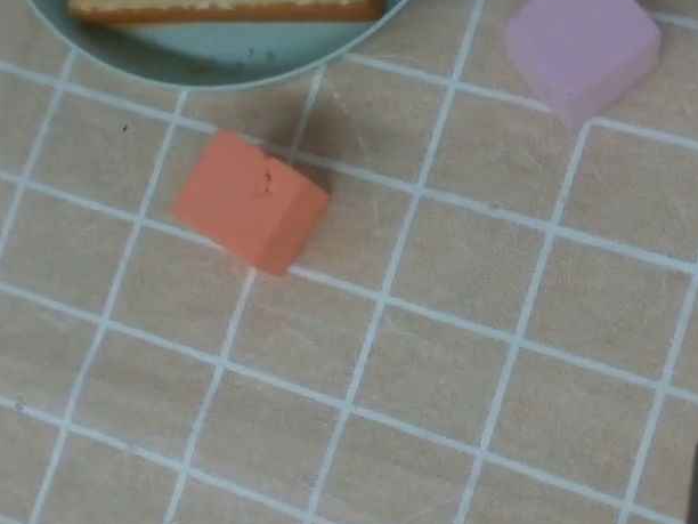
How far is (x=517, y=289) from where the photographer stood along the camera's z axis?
349 millimetres

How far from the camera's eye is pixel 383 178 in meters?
0.365

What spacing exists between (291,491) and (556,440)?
0.092 metres

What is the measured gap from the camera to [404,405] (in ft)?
1.154

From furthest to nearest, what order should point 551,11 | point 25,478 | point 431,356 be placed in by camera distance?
point 25,478, point 431,356, point 551,11

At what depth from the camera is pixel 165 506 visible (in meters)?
0.366

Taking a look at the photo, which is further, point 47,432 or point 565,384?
point 47,432

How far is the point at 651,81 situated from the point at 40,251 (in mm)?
229

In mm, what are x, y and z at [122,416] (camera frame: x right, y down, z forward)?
(-82, 56, 374)

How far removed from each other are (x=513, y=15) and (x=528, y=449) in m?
0.149

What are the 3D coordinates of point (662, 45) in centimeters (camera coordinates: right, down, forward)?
(10.5, -7.3, 34.9)

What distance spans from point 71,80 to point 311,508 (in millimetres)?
186

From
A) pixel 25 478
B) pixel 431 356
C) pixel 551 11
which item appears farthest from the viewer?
pixel 25 478

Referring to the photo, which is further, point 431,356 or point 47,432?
point 47,432

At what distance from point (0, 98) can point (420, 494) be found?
0.221 m

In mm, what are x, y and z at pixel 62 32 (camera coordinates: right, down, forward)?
(-104, -84, 378)

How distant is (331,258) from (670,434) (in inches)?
5.00

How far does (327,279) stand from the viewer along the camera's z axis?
36.4 cm

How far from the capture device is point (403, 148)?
1.196 ft

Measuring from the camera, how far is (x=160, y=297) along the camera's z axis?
37.7 centimetres

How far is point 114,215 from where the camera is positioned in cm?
38.6

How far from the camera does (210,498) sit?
0.362 m

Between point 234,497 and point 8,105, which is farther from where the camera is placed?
point 8,105
